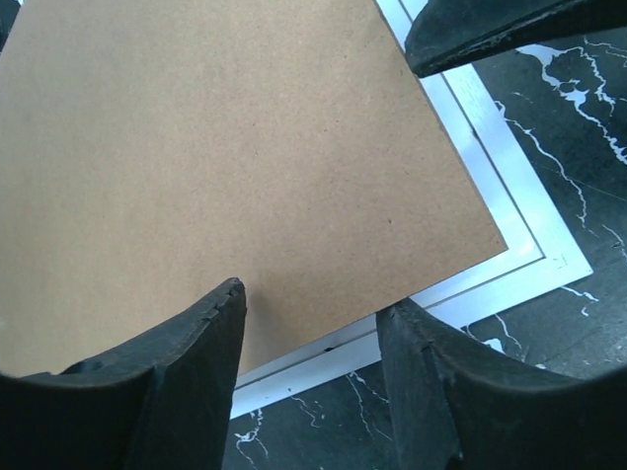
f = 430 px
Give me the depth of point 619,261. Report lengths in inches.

8.1 in

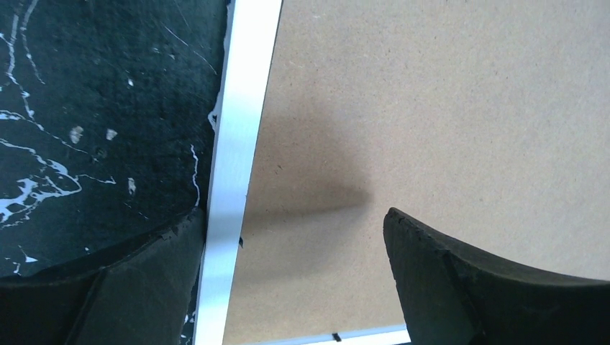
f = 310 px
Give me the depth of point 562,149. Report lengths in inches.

7.5 in

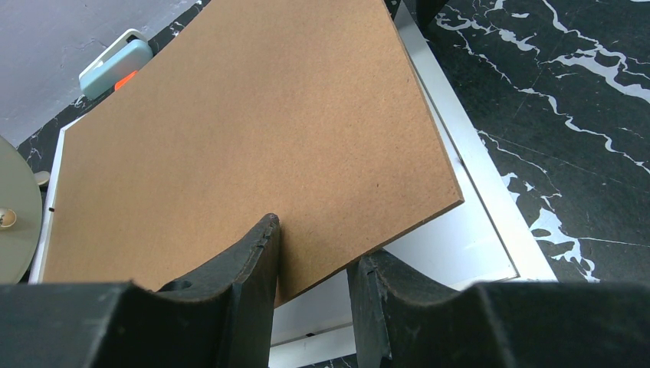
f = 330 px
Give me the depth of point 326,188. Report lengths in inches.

5.7 in

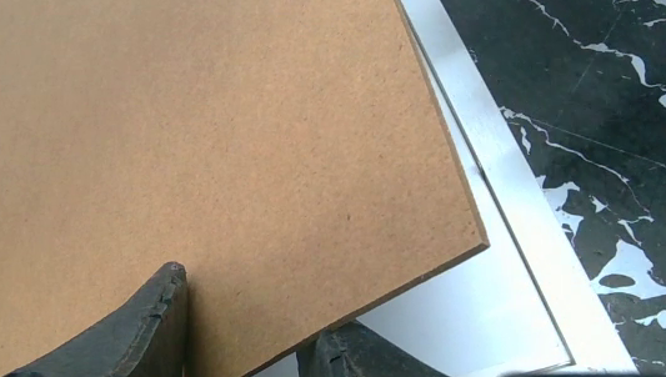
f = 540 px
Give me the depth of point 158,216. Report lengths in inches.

6.6 in

